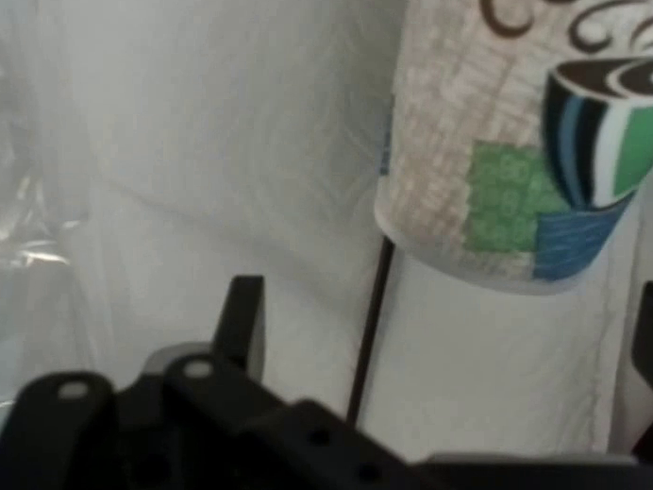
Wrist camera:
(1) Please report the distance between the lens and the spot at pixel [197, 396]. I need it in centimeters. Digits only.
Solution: 10.8
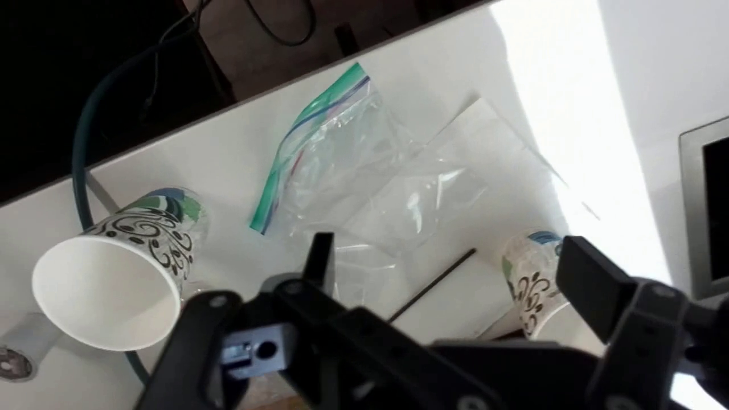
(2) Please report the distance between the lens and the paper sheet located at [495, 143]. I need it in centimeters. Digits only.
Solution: 34.3
